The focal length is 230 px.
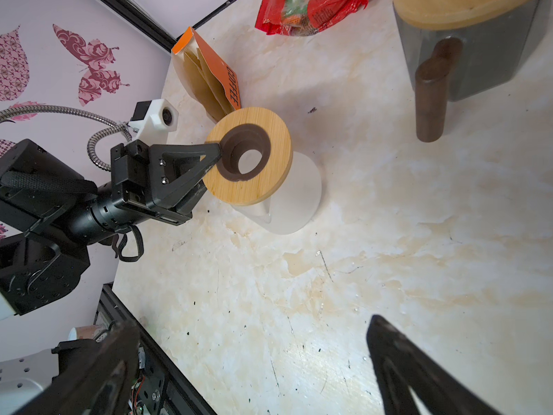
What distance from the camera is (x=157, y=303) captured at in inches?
18.13

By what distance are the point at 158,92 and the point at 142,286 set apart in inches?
22.09

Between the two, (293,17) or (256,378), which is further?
(293,17)

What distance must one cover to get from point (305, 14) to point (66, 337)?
2.925 ft

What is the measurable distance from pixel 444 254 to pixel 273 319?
0.641ft

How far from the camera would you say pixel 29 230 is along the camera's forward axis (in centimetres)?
21.4

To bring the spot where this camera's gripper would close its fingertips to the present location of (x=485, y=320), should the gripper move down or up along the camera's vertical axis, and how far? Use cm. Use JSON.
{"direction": "down", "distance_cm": 3.3}

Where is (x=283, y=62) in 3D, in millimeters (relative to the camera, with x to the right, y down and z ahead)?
(9, -222, 374)

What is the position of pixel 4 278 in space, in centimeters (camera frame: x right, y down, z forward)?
(-28.0, 7.0, 21.2)

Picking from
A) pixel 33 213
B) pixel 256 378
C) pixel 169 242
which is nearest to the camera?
pixel 33 213

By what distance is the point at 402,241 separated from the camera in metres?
0.237

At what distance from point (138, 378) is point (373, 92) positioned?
0.583m

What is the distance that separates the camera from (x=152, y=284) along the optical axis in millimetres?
485

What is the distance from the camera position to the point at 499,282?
0.647 ft

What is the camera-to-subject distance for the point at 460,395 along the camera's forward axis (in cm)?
6.5

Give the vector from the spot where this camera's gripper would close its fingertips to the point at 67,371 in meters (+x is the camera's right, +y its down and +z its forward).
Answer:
(-0.049, -0.001, -0.032)

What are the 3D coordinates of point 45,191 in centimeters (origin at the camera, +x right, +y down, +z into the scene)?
(-22.6, -1.4, 20.3)

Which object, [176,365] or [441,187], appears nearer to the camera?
[441,187]

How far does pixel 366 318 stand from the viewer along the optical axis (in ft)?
0.797

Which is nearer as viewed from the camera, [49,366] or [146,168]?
[146,168]

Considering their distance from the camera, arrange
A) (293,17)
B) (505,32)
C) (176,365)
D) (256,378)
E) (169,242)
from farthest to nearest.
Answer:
(169,242) → (176,365) → (293,17) → (256,378) → (505,32)

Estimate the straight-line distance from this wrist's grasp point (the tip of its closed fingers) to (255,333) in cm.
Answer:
24.3

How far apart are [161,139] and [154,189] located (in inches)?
3.78

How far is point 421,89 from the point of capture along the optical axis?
167 mm

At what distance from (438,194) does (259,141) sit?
0.560ft

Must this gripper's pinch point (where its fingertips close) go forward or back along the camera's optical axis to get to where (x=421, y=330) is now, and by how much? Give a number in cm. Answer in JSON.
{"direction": "forward", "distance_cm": 12.2}

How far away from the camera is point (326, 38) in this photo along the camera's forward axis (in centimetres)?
33.2
